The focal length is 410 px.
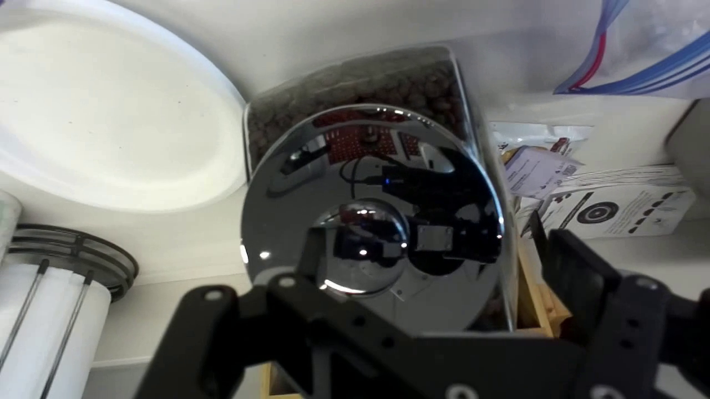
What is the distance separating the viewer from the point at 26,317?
0.39m

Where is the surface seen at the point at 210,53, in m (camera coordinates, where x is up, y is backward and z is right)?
(0.102, -0.282, -0.102)

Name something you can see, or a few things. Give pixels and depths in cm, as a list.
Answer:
- lid (338,167): 19.5 cm
- knob (363,244): 19.4 cm

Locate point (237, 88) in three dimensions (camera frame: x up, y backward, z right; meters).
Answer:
(0.085, -0.308, -0.091)

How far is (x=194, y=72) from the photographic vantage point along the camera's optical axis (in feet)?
0.90

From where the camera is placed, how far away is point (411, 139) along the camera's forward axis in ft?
0.61

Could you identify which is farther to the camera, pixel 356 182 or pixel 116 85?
pixel 116 85

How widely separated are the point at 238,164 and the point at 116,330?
1.157ft

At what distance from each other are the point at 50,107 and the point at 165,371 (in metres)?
0.32

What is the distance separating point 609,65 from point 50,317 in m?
0.54

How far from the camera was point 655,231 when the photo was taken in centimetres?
50.2

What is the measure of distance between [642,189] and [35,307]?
0.63m

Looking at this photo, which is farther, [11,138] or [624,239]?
[624,239]

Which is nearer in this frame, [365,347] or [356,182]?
[365,347]

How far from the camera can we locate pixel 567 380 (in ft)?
0.27

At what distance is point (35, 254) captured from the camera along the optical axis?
16.81 inches

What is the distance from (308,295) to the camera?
108 mm

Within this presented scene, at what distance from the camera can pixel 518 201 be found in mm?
429
